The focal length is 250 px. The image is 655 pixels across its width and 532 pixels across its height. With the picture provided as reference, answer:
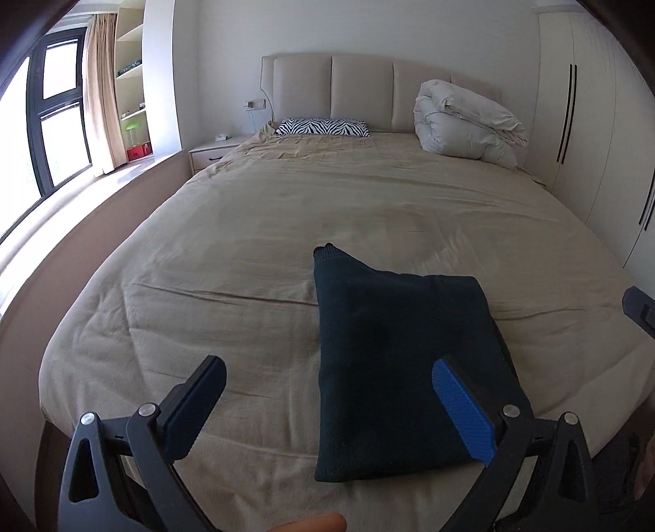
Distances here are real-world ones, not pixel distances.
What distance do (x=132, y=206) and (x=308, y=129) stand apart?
1.161m

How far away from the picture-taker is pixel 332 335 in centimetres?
25.7

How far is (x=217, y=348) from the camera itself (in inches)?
10.55

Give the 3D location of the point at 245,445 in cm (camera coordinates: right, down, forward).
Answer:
(-7.7, 15.6, 19.3)

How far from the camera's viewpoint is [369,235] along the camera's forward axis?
46.8 cm

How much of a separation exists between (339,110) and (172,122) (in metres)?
1.242

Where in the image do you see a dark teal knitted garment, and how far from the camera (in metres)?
[389,368], 0.232 metres

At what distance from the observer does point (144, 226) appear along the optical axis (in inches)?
19.70

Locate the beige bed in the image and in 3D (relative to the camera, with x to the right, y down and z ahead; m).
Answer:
(245, 245), at (-0.146, -0.064, 0.428)

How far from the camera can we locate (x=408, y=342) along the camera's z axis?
0.843ft

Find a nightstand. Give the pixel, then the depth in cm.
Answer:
(212, 153), 149.9 cm

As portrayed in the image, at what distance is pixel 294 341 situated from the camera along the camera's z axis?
28.2 cm

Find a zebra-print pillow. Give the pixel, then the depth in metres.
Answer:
(321, 126), 1.359 metres

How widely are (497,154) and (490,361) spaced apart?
4.555 ft

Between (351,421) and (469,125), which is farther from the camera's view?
(469,125)

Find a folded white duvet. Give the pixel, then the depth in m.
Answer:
[461,122], 0.995 m

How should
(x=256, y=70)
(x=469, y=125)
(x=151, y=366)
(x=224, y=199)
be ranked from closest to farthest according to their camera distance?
(x=151, y=366), (x=224, y=199), (x=469, y=125), (x=256, y=70)

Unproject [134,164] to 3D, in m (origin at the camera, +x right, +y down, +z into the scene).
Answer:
(-1.466, -0.888, 1.337)

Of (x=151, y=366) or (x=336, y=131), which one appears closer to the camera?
(x=151, y=366)

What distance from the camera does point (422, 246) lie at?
0.447 meters

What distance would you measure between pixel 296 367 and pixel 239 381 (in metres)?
0.064

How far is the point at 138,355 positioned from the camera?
0.820 ft
